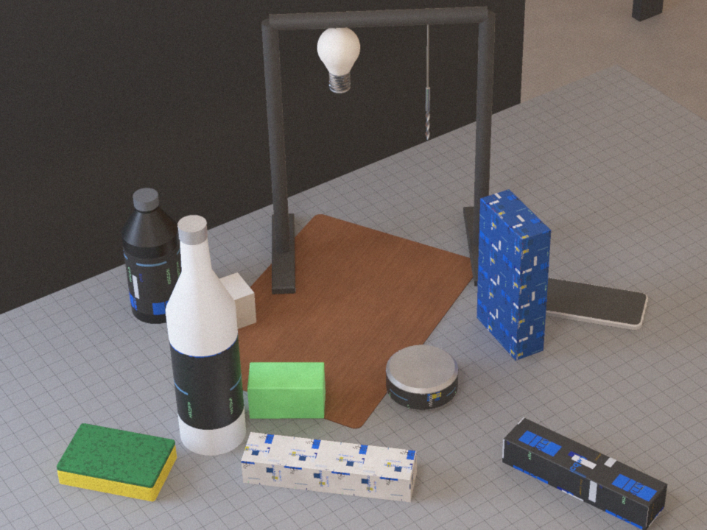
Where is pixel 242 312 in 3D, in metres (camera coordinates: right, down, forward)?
(-0.137, 0.059, 2.066)

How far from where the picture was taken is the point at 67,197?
2384mm

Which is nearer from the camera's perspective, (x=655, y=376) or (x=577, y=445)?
(x=577, y=445)

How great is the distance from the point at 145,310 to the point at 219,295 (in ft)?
1.014

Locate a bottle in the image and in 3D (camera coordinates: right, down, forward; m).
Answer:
(205, 350), at (-0.160, 0.092, 1.808)

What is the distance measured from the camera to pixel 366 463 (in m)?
1.839

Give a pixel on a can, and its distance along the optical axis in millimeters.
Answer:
[422,377], 1946 millimeters

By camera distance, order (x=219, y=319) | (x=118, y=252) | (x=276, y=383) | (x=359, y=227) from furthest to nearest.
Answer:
(x=118, y=252)
(x=359, y=227)
(x=276, y=383)
(x=219, y=319)

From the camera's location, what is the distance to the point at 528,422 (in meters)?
1.883

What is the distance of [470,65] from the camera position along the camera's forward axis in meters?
2.720

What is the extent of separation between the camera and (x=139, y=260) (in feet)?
6.666

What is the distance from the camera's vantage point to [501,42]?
2733 mm

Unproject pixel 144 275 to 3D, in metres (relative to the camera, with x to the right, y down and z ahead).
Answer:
(-0.255, 0.013, 2.044)

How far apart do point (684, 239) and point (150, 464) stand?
79.0cm

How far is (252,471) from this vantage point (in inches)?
73.03

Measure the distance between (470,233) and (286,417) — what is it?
0.409 metres

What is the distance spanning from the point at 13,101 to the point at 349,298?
538 mm

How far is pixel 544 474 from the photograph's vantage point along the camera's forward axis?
1852 millimetres

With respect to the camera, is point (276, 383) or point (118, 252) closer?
point (276, 383)
